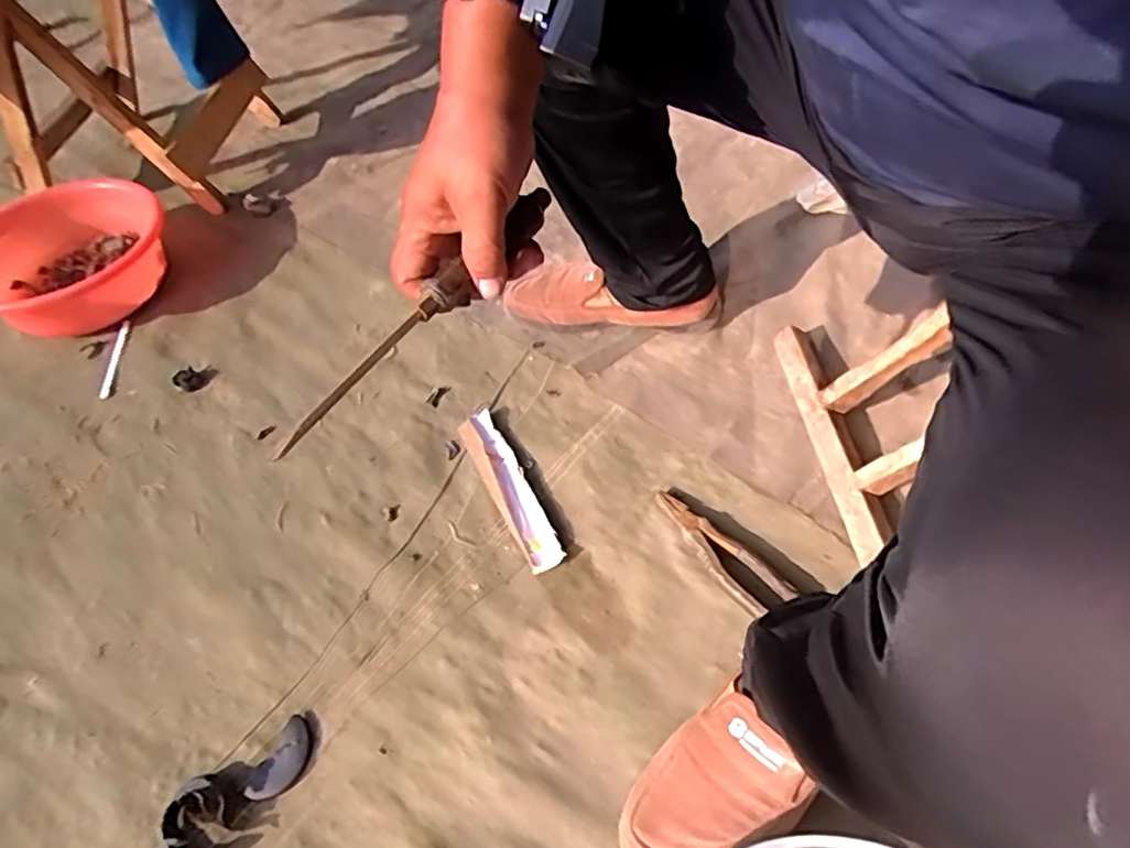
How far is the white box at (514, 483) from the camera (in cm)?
70.9
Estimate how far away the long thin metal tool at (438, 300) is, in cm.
39.8
